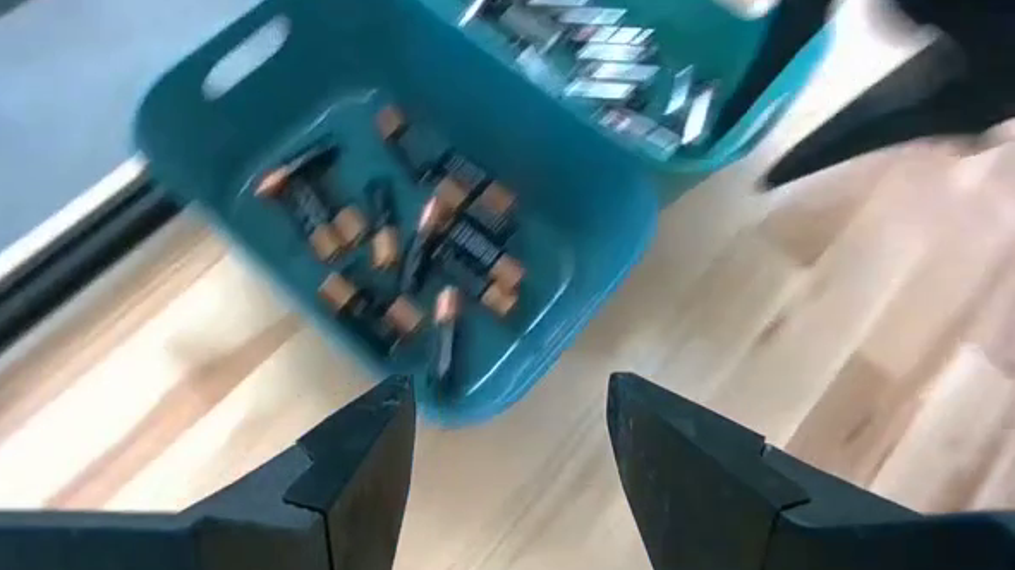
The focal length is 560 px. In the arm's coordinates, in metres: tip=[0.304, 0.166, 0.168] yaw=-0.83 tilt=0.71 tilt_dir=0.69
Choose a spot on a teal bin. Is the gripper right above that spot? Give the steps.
Teal bin: at (375, 50)
Going straight down, the gripper lands at: (474, 469)
Gap right in the image ≈ -0.056 m
Gap up in the image ≈ 0.211 m
Image right, in the arm's axes = (cos(yaw), sin(yaw)) = (cos(-0.83), sin(-0.83)) = (0.675, -0.738)
Image up, in the arm's axes = (-sin(yaw), cos(yaw)) = (0.738, 0.675)
Move = gap right × image right + gap up × image up = -0.056 × (0.675, -0.738) + 0.211 × (0.738, 0.675) = (0.118, 0.184) m
New position = tip + move = (0.304, 0.166) + (0.118, 0.184) = (0.422, 0.350) m
Distance to move = √(0.118² + 0.184²) = 0.219 m
Lined up (within 0.02 m)? 0.219 ≥ 0.02, so no
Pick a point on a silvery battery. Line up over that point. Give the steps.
Silvery battery: at (612, 52)
Going straight down, the gripper lands at: (474, 469)
Gap right in the image ≈ 0.084 m
Gap up in the image ≈ 0.246 m
Image right, in the arm's axes = (cos(yaw), sin(yaw)) = (cos(-0.83), sin(-0.83)) = (0.675, -0.738)
Image up, in the arm's axes = (-sin(yaw), cos(yaw)) = (0.738, 0.675)
Move = gap right × image right + gap up × image up = 0.084 × (0.675, -0.738) + 0.246 × (0.738, 0.675) = (0.238, 0.104) m
New position = tip + move = (0.304, 0.166) + (0.238, 0.104) = (0.542, 0.270) m
Distance to move = √(0.238² + 0.104²) = 0.260 m
Already lined up (within 0.02 m)? 0.260 ≥ 0.02, so no
